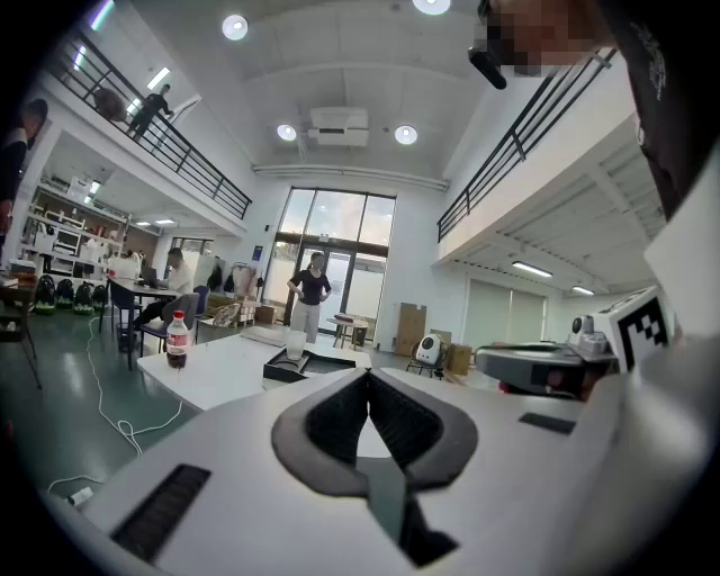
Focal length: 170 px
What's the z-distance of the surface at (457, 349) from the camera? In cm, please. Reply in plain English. Somewhere near 194 centimetres.
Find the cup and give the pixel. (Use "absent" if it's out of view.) (296, 343)
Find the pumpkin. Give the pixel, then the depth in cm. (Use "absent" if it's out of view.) absent
